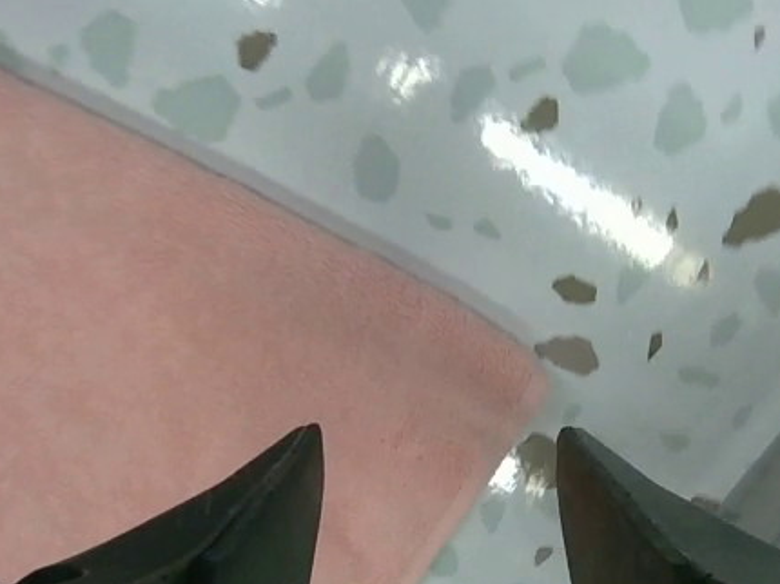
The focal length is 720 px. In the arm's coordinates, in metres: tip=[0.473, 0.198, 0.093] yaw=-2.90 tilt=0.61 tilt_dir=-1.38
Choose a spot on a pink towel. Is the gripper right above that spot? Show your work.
Pink towel: pixel (89, 325)
Where the gripper would land: (432, 348)
Error right in the picture: about -0.106 m
Error up in the picture: about 0.009 m
Picture right, in the arm's axes = (cos(yaw), sin(yaw)) = (cos(-2.90), sin(-2.90)) = (-0.971, -0.239)
Picture up, in the arm's axes = (-sin(yaw), cos(yaw)) = (0.239, -0.971)
Move = error right * picture right + error up * picture up = -0.106 * (-0.971, -0.239) + 0.009 * (0.239, -0.971) = (0.105, 0.017) m
Goal = tip + move = (0.473, 0.198) + (0.105, 0.017) = (0.578, 0.215) m
Length of the move = sqrt(0.105^2 + 0.017^2) = 0.106 m
Lined up (within 0.02 m)? 0.106 >= 0.02, so no
